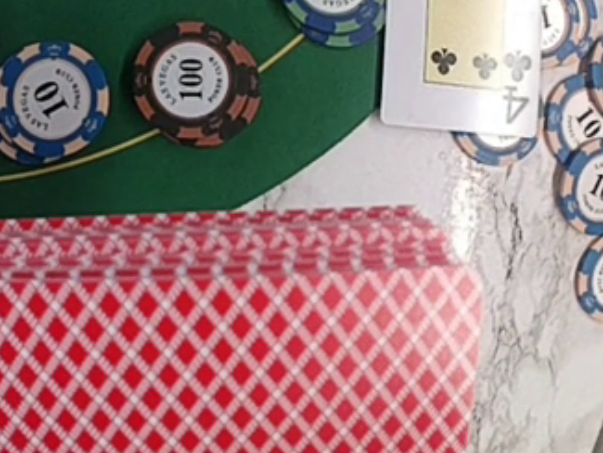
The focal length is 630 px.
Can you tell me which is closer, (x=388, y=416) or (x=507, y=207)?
(x=388, y=416)

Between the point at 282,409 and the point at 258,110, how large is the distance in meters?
0.163

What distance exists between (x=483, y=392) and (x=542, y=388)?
1.13 inches

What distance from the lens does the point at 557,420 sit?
25.8cm

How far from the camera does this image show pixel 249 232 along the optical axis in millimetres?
75

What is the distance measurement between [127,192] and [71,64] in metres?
0.050

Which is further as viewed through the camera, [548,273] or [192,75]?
[548,273]

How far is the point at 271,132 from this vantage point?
220 millimetres

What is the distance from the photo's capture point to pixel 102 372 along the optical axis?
63 millimetres

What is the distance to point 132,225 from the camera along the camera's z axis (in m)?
0.076

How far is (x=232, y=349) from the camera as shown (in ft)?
0.215

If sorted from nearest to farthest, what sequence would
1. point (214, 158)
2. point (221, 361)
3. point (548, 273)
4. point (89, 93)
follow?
point (221, 361)
point (89, 93)
point (214, 158)
point (548, 273)

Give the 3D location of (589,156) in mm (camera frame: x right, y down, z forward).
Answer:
(116, -25, 233)

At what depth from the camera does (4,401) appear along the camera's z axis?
6.2 cm

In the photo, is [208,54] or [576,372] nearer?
[208,54]

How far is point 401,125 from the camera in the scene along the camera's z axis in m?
0.227

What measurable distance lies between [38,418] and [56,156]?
6.06 inches

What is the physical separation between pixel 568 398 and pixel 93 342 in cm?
24.8

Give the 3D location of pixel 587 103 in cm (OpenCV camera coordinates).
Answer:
(11.6, -4.7, 23.2)

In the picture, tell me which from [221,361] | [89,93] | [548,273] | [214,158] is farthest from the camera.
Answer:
[548,273]

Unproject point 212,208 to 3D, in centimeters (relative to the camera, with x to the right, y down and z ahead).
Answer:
(-3.2, -0.6, 22.2)

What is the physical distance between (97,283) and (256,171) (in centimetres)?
16.2

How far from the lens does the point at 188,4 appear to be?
209mm
